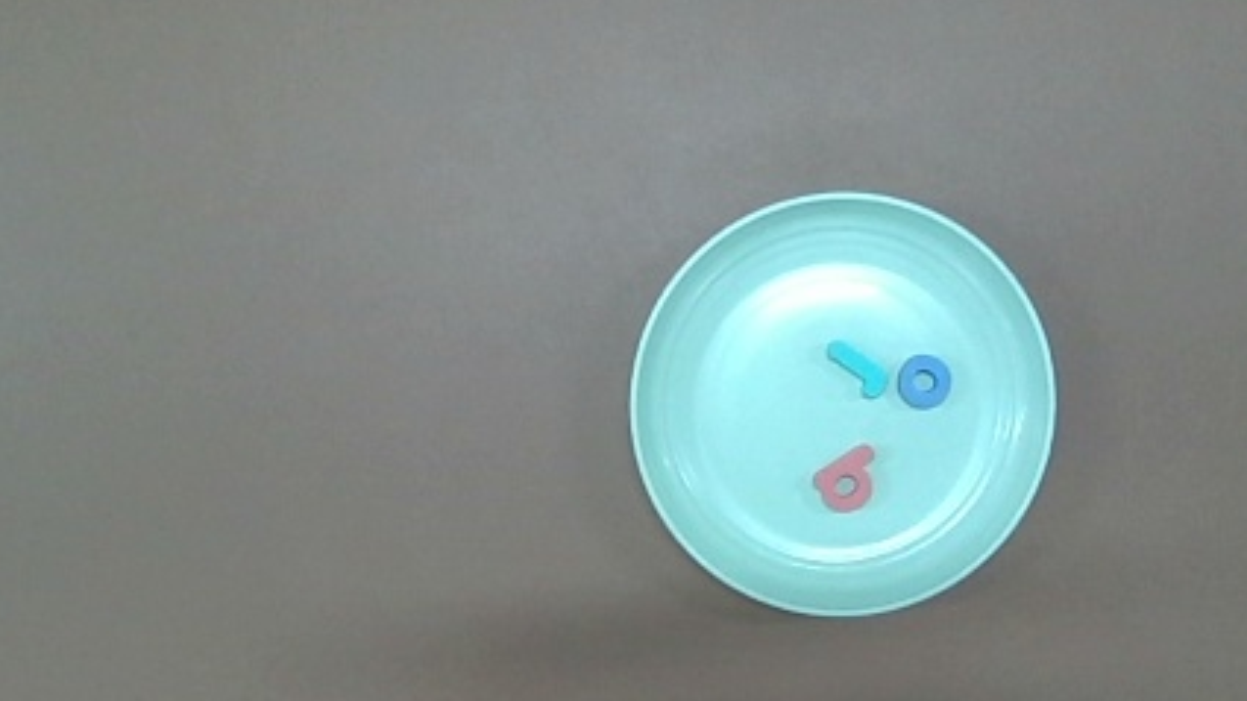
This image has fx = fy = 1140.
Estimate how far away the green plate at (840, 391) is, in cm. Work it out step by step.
Physical size ~ 19.6 cm
Opposite edges: (632, 404), (1054, 404)
Size in pixels = 1054 - 632 = 422 px
Depth = focal length * physical size / size in pixels = 1140 * 19.6 / 422 = 52.9 cm
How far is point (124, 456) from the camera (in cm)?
56.5
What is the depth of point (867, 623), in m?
0.56
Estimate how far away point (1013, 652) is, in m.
0.56
